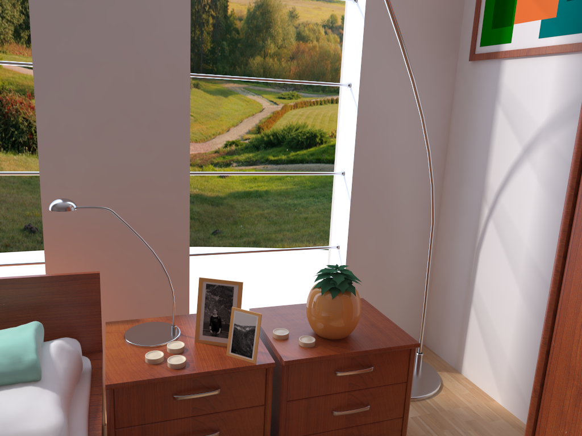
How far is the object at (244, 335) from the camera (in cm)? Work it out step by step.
Edges: (247, 310), (241, 359)
Real span ≈ 13.7 cm
Span in the image = sqrt((247 - 241)^2 + (359 - 310)^2) = 49 px
Focal length ≈ 500 px
Distance = focal length * real span / span in the image = 500 * 13.7 / 49 = 139.8 cm
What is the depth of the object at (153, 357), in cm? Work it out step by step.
Edges: (144, 357), (164, 357)
Real span ≈ 5.2 cm
Span in the image = 164 - 144 = 20 px
Distance = focal length * real span / span in the image = 500 * 5.2 / 20 = 130.0 cm
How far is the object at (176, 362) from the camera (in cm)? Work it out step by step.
Edges: (167, 361), (186, 361)
Real span ≈ 5.1 cm
Span in the image = 186 - 167 = 19 px
Distance = focal length * real span / span in the image = 500 * 5.1 / 19 = 134.2 cm
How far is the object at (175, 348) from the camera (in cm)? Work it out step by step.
Edges: (166, 347), (184, 347)
Real span ≈ 5.0 cm
Span in the image = 184 - 166 = 18 px
Distance = focal length * real span / span in the image = 500 * 5.0 / 18 = 138.9 cm
